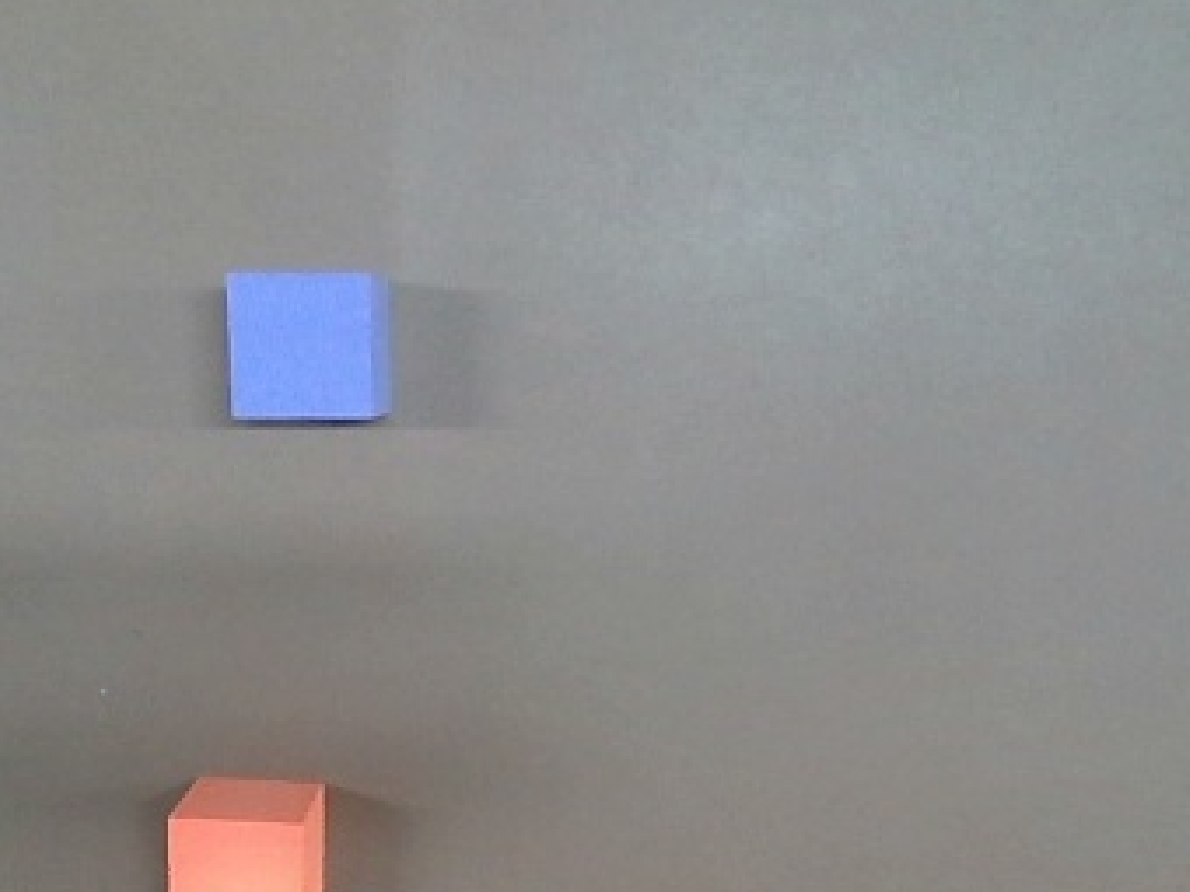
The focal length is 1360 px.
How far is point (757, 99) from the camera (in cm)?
59.3
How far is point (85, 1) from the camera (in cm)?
59.1
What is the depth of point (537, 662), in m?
0.650
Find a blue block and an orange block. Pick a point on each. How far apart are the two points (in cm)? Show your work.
Blue block: pixel (309, 334), depth ~ 56.1 cm
Orange block: pixel (246, 841), depth ~ 61.0 cm
Offset in the image plane ~ 22.1 cm
Depth offset = 61.0 - 56.1 = 4.9 cm
Distance = sqrt(offset in the image plane**2 + depth offset**2) = sqrt(22.1**2 + 4.9**2) = 22.6 cm
